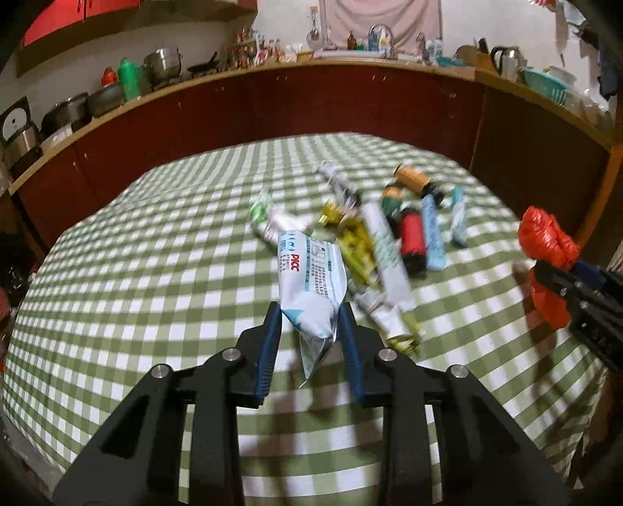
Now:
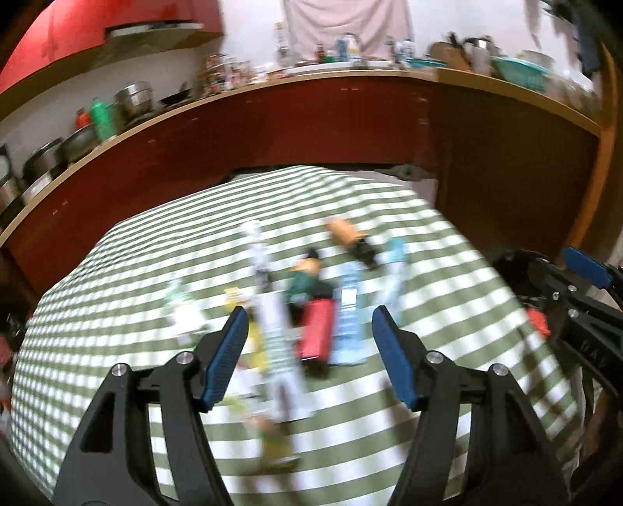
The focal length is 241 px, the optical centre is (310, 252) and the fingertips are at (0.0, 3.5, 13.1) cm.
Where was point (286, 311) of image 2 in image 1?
[385, 222]
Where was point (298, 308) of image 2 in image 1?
[394, 221]
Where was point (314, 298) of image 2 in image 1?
[406, 215]
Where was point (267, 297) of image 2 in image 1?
[371, 207]
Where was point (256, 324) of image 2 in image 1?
[365, 228]
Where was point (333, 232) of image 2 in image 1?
[404, 177]
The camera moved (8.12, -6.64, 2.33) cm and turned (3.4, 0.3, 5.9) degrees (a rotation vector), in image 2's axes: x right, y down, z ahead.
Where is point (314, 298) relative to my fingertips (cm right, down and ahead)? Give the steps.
Same point in image 1: (406, 215)
Lens distortion: too large to triangulate
Depth ≈ 18.6 cm
Right of the camera ≈ 0.2 cm
Down from the camera ≈ 3.7 cm
Offset = (right, down, depth) − fingertips = (0.2, 3.7, 18.6) − (0.0, 3.5, 13.1) = (0.2, 0.2, 5.5) cm
Between the fingers? no
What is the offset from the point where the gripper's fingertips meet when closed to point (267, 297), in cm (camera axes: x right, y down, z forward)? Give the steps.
Same point in image 1: (371, 207)
Lens distortion: small
With the camera's turn undone = (371, 207) rotated by (-3.4, -0.3, -5.9) degrees = (365, 216)
Shift in x = 365 − 267 = 98 px
Pixels from centre = 365 − 310 = 55 px
Depth = (focal length × move right − pixels from centre × move ahead) / shift = (241 × 8.12 − 55 × 2.33) / 98 = (1956.92 − 128.15) / 98 = 1828.77 / 98 = 18.7 cm
Right of the camera ≈ -3.5 cm
Down from the camera ≈ 3.6 cm
Offset = (right, down, depth) − fingertips = (-3.5, 3.6, 18.7) − (0.0, 3.5, 13.1) = (-3.5, 0.1, 5.6) cm
Between the fingers? no
